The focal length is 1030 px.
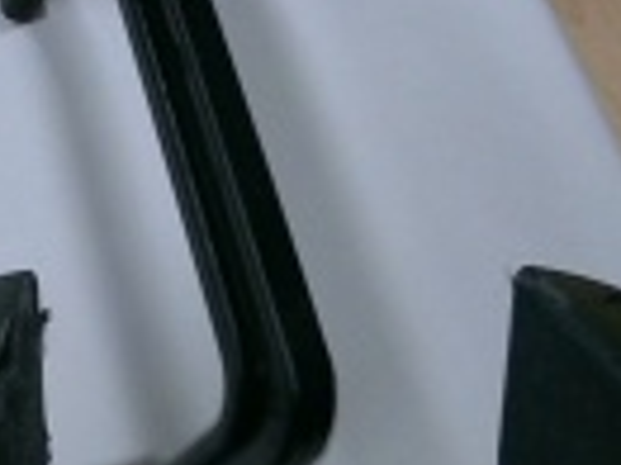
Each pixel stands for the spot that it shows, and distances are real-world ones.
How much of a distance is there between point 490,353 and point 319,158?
40mm

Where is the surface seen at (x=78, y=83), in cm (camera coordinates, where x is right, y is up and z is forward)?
(-3.9, 2.5, 16.9)

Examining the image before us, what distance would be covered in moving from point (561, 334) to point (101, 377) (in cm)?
7.8

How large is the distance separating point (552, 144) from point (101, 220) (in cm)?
7.1

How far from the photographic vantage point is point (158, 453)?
0.469 ft

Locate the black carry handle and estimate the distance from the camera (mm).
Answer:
[201,158], 123 mm

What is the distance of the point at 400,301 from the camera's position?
15.4 centimetres

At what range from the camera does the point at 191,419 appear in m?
0.145

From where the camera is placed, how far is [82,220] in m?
0.159

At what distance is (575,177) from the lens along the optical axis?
0.163m

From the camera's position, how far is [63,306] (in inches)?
6.03

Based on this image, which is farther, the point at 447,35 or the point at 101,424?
the point at 447,35

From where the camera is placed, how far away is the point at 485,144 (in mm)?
165

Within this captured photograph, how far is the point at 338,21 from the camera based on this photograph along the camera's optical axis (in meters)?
0.175

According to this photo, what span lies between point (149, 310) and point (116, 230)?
1.5cm

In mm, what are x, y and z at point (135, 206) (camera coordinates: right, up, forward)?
(-28, 4, 160)
